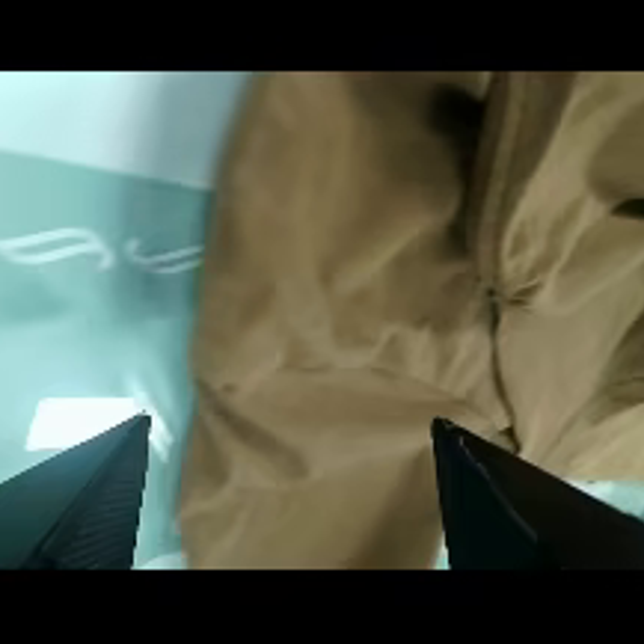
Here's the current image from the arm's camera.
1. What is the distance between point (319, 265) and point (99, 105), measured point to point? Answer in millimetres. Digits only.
84
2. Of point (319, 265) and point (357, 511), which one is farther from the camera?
point (357, 511)
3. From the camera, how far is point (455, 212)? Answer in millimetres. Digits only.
241
